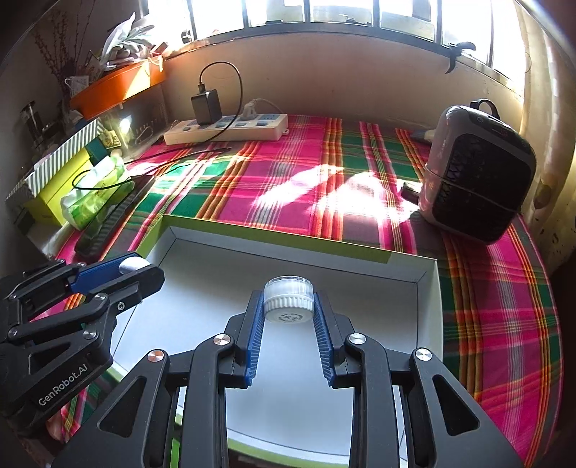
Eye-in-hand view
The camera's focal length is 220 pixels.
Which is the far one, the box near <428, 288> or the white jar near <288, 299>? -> The box.
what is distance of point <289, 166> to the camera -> 28.1 centimetres.
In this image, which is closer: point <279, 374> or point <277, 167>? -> Point <279, 374>.
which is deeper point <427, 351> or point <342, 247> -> Point <342, 247>.
